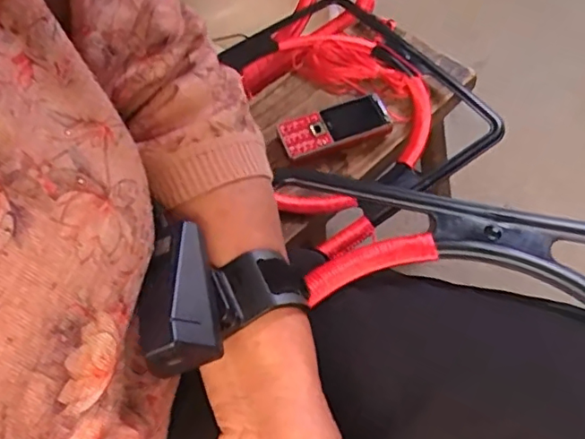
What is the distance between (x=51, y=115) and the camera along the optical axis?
0.22 m

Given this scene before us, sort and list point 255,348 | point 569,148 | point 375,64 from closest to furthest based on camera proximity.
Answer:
1. point 255,348
2. point 375,64
3. point 569,148

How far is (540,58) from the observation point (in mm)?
1439

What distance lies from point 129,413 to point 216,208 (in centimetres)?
11.3

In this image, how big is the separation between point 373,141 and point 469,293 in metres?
0.35

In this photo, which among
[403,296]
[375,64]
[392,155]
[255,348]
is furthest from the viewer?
[375,64]

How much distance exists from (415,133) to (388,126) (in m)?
0.03

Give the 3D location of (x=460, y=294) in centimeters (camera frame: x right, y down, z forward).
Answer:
(11.0, 4.9, 36.9)

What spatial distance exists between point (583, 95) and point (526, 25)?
9.98 inches

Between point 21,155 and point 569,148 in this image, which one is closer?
point 21,155

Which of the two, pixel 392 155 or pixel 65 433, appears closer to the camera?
pixel 65 433

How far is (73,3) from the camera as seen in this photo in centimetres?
25.9

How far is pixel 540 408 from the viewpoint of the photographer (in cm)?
32.0

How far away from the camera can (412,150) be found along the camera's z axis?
2.204 ft

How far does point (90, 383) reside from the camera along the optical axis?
0.22m

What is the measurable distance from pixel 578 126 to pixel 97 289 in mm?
1385

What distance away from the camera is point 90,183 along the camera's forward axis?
0.746 feet

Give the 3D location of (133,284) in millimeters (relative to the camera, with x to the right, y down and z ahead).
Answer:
(-68, 28, 240)

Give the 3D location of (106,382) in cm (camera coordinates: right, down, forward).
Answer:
(-7.4, 6.4, 22.4)

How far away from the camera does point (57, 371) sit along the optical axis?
206 mm

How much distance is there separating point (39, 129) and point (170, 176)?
0.10 m

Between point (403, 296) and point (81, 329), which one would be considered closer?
point (81, 329)

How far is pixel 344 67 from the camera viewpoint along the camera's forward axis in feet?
2.42
